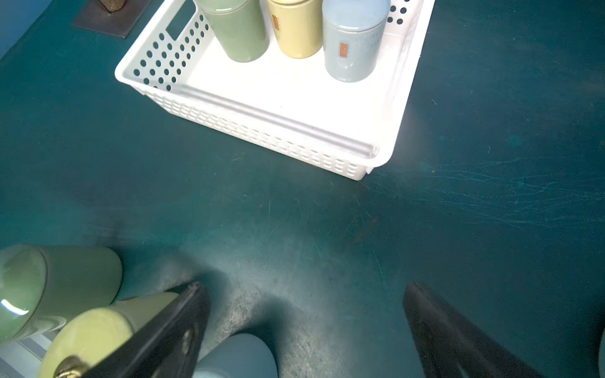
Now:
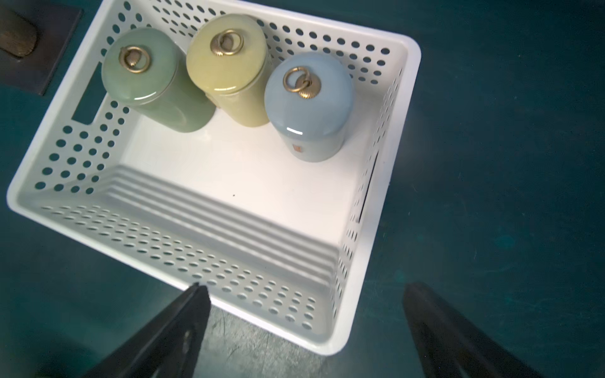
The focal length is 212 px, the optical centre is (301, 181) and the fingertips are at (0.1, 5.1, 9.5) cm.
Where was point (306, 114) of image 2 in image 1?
[355, 8]
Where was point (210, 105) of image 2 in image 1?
[265, 40]
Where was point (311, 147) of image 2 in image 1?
[356, 44]
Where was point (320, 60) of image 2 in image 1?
out of view
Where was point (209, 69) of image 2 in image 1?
out of view
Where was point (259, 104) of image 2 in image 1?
[310, 27]
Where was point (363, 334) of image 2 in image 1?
[394, 212]
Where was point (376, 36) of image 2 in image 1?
out of view
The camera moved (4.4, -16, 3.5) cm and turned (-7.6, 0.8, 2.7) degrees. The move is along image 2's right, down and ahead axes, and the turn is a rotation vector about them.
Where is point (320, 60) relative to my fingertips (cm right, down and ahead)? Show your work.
Same point in image 1: out of view, so can't triangulate
Depth: about 18.0 cm
Right of the camera: about 1.6 cm
Down from the camera: about -9.6 cm
From the fingertips = (right, down, depth) - fingertips = (1.6, -9.6, 18.0) - (0.1, 5.1, 9.5) = (1.5, -14.7, 8.5) cm
Between the fingers? no
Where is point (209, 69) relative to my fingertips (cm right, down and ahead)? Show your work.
Same point in image 1: out of view, so can't triangulate
Depth: about 19.3 cm
Right of the camera: about -8.4 cm
Down from the camera: about -9.5 cm
From the fingertips = (right, down, depth) - fingertips = (-8.4, -9.5, 19.3) - (0.1, 5.1, 9.5) = (-8.5, -14.6, 9.8) cm
Between the fingers? no
